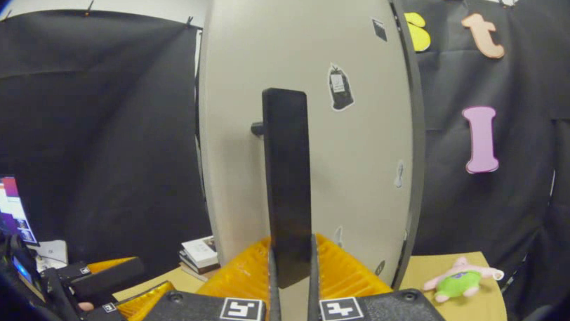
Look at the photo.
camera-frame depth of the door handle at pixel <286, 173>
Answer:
12.3 cm.
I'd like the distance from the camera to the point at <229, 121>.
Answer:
13.7 cm.
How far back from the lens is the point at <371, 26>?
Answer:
25.5 cm.
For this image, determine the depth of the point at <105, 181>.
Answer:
83.8 cm.
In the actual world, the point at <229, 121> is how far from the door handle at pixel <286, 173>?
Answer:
5.3 cm.
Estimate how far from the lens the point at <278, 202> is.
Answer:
12.1 cm.
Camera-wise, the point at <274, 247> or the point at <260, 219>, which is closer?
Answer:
The point at <274, 247>.
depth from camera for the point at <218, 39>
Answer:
12.7 cm.
